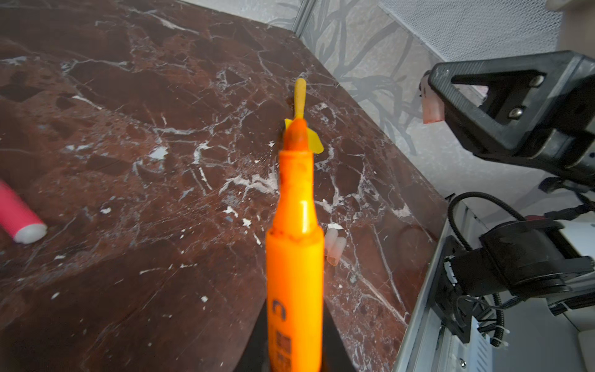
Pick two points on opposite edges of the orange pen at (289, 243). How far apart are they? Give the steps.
Physical size ~ 1.4 cm
Opposite edges: (266, 243), (323, 243)
Size in the image = 323 - 266 = 57 px
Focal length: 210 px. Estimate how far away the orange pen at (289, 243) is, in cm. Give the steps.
Depth = focal length * physical size / size in the image = 210 * 1.4 / 57 = 5.2 cm
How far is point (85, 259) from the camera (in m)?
0.162
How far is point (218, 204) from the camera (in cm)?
24.0
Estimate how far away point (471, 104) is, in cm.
15.8
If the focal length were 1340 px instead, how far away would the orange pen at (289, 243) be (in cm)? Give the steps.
Depth = focal length * physical size / size in the image = 1340 * 1.4 / 57 = 32.9 cm
